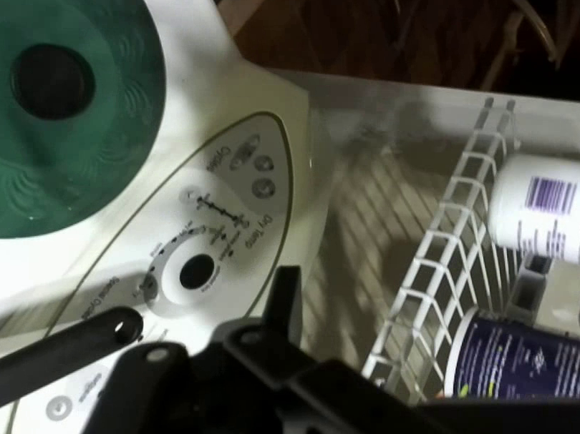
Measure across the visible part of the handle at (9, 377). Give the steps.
Real size ≈ 2.6 cm
Edges: (1, 358), (19, 398)
Size in the image = √((19 - 1)² + (398 - 358)²) = 44 px
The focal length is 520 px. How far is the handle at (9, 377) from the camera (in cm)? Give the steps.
Distance = focal length × real size / size in the image = 520 × 2.6 / 44 = 30.7 cm
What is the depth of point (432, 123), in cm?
86.4
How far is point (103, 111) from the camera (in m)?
0.419
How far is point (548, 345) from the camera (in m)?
0.377
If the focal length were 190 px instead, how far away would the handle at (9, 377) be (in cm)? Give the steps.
Distance = focal length × real size / size in the image = 190 × 2.6 / 44 = 11.2 cm
